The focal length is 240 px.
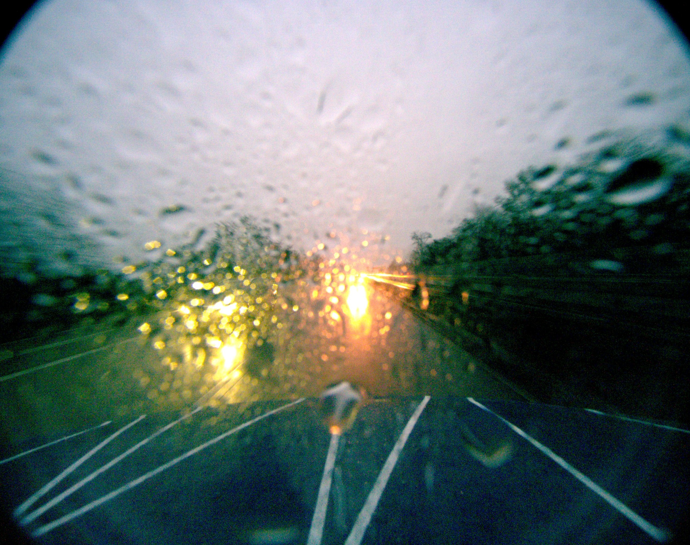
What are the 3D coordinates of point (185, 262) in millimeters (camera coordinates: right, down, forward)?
(-16973, -1364, 25653)

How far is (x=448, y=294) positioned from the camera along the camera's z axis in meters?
8.82

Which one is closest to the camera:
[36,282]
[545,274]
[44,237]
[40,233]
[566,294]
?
[566,294]

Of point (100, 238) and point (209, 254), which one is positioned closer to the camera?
point (100, 238)

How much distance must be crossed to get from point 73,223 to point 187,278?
10.4m

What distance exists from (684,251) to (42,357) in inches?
1099

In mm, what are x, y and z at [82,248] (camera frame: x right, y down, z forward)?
(-13984, -1414, 12834)

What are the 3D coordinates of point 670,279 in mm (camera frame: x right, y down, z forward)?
(18265, 224, 13630)

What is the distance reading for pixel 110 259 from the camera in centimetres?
1395

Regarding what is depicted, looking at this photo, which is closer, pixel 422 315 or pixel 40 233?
pixel 422 315

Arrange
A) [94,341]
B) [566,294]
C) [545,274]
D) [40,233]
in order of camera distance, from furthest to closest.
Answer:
[545,274]
[40,233]
[94,341]
[566,294]

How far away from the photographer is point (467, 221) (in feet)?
133

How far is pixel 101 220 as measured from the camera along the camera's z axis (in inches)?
479

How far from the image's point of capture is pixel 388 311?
388 inches

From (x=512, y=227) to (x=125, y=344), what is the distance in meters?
39.2

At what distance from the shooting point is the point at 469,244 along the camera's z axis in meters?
40.5

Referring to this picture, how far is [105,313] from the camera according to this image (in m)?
10.00

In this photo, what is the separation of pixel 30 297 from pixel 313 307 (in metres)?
11.7

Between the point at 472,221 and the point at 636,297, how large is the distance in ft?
138

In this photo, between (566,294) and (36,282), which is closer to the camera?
(566,294)

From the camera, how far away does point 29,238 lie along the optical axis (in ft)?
34.4

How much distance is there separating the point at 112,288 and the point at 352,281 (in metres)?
24.6

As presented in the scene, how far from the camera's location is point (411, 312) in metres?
9.60
